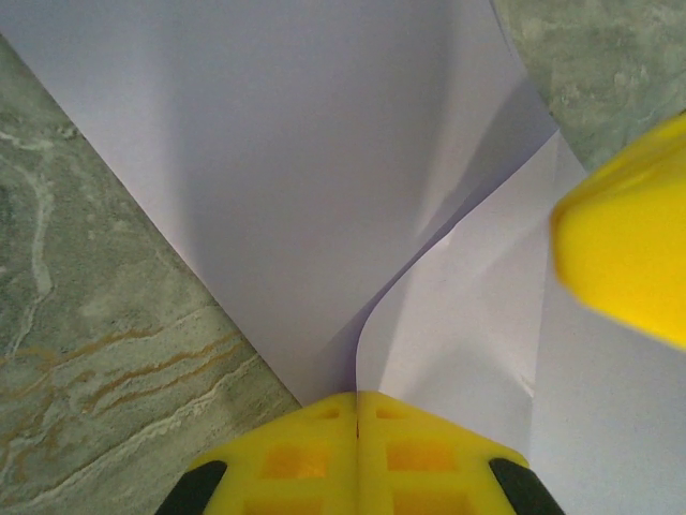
Need depth of the paper @ 301,161 from the camera. [cm] No need to be exact. Answer in a sentence. From the lens, the paper @ 301,161 is about 9 centimetres away.
How far from the camera would you say the spot at pixel 422,324 is, in cm? No need to be exact. Answer in a sentence. Along the camera's viewing axis, the spot at pixel 422,324 is 10 centimetres out.
Tell me the distance from the viewpoint to the spot at pixel 135,210. [cm] No need to be exact. Answer in a sentence. The image puts the spot at pixel 135,210 at a depth of 8 centimetres.
Find the distance between the spot at pixel 571,431 and the camera. [cm] No need to be exact. Answer in a sentence. From the viewpoint of this photo, the spot at pixel 571,431 is 12 centimetres away.
